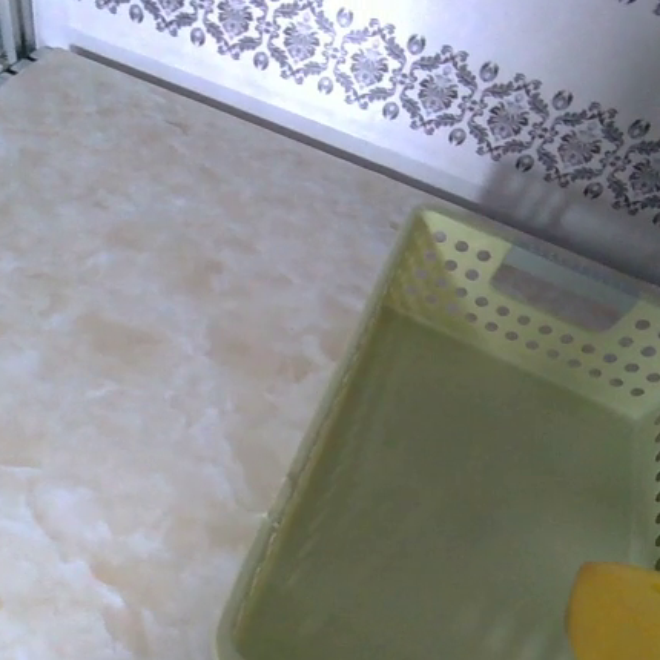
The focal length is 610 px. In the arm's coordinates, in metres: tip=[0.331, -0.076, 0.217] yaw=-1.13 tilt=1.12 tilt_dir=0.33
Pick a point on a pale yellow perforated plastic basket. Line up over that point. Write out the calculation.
Pale yellow perforated plastic basket: pixel (527, 419)
Where the gripper would land: below the image
Error right in the image: about 0.215 m
Error up in the image: about 0.182 m
Image right, in the arm's axes = (cos(yaw), sin(yaw)) = (cos(-1.13), sin(-1.13)) = (0.427, -0.904)
Image up, in the arm's axes = (-sin(yaw), cos(yaw)) = (0.904, 0.427)
Move = error right * image right + error up * image up = 0.215 * (0.427, -0.904) + 0.182 * (0.904, 0.427) = (0.256, -0.117) m
New position = tip + move = (0.331, -0.076) + (0.256, -0.117) = (0.587, -0.193) m
Distance to move = sqrt(0.256^2 + (-0.117)^2) = 0.281 m
Lined up already (within 0.02 m)? 0.281 >= 0.02, so no
